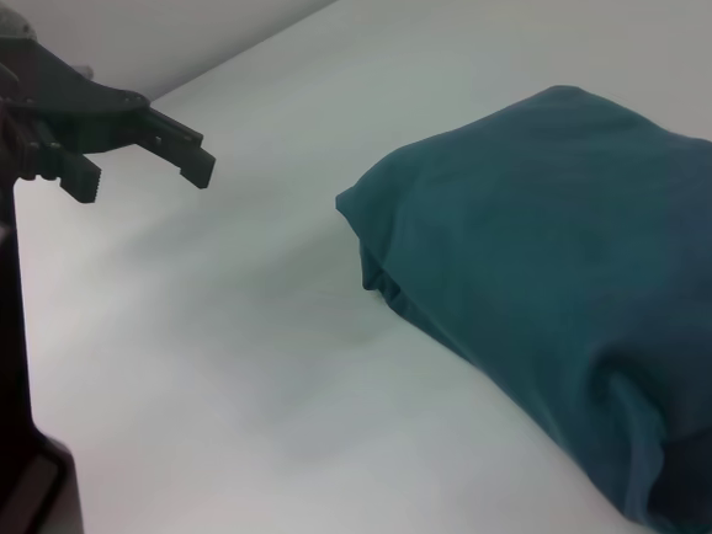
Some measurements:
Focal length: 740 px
From where the picture was taken, the spot at x=582, y=57 is about 0.563 m away.
In the comparison between the spot at x=447, y=58 and the spot at x=226, y=446, the closer to the camera is the spot at x=226, y=446.
The spot at x=335, y=100 has a depth from the camera of 0.671 m.
A straight line from the spot at x=582, y=57 to the spot at x=229, y=508 would be 0.408 m long.
Looking at the spot at x=194, y=266 and the spot at x=229, y=508, the camera sits closer to the spot at x=229, y=508.
Judging by eye, the spot at x=439, y=21 is 0.709 m from the camera.
